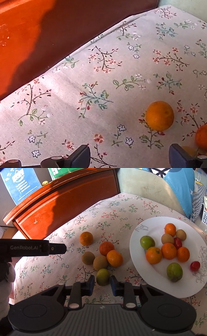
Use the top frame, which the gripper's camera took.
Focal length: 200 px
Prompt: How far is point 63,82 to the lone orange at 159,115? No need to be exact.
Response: ~5 inches

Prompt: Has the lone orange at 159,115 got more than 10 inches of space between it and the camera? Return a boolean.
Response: false

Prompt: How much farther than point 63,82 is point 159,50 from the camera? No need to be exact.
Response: ~2 inches

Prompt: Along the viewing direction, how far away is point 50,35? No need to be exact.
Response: ~10 inches

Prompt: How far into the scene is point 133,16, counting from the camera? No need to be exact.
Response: ~15 inches

